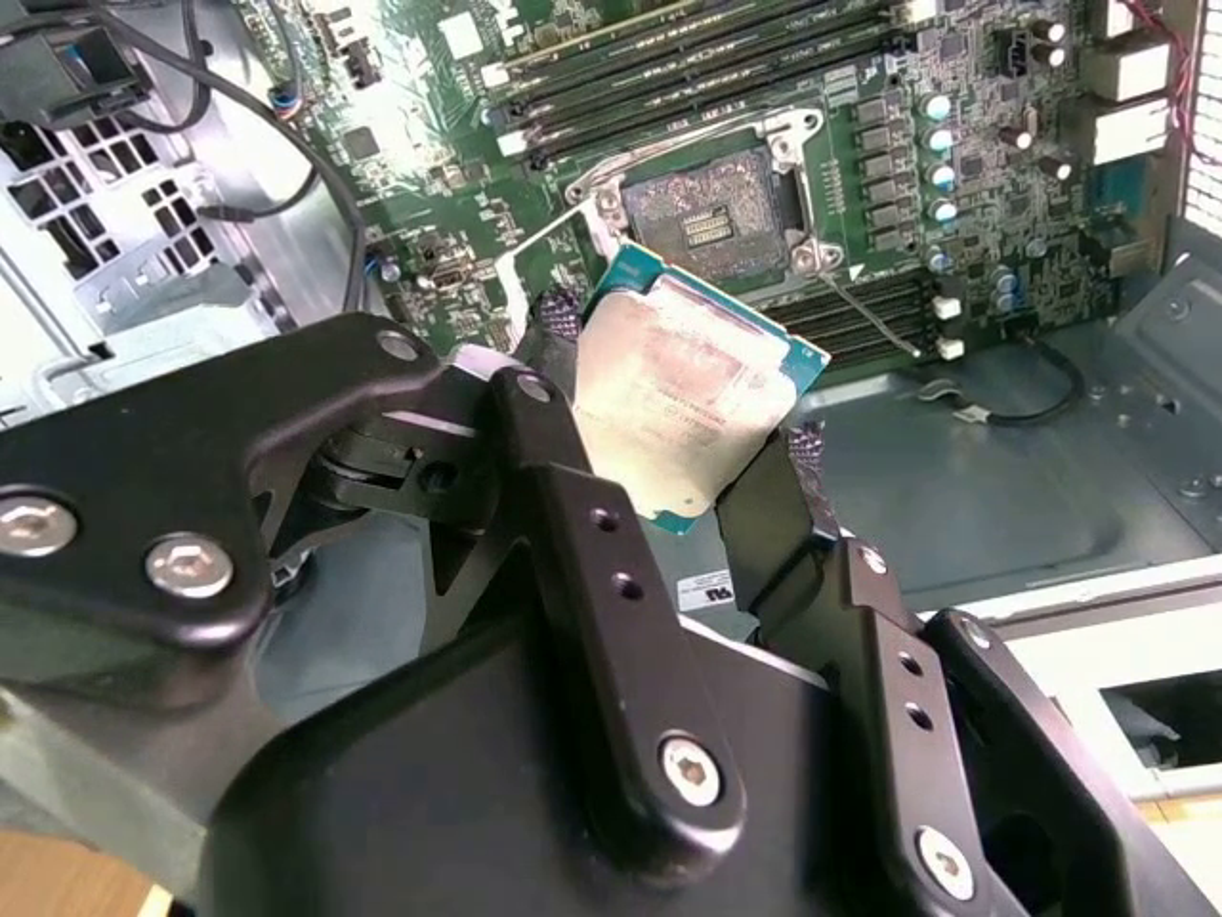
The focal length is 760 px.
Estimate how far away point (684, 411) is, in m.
0.138
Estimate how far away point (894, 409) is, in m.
0.334
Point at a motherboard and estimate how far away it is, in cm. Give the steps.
Pixel: (913, 161)
Edges: (354, 189), (1142, 189)
Size in the image = 1142 - 354 = 788 px
Real size: about 30.7 cm
Distance from the camera = focal length * real size / size in the image = 760 * 30.7 / 788 = 29.6 cm
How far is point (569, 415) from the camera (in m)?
0.111
